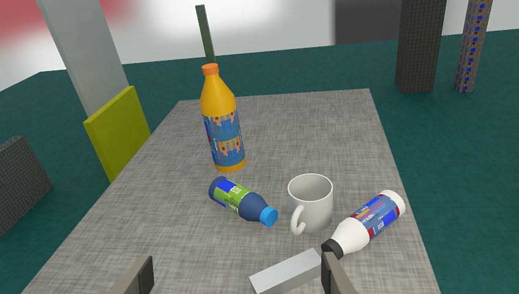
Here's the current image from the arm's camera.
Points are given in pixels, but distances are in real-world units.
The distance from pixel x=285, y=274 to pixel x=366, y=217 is 14.3 cm.
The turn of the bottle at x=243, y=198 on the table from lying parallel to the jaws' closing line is 44°.
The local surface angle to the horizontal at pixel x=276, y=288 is 89°.
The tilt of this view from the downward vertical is 59°.
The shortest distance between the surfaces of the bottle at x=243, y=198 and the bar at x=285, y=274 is 7.7 cm.
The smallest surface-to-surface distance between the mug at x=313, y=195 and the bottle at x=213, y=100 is 17.4 cm.
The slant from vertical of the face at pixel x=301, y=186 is 2°.
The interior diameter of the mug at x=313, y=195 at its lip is 6.6 cm.
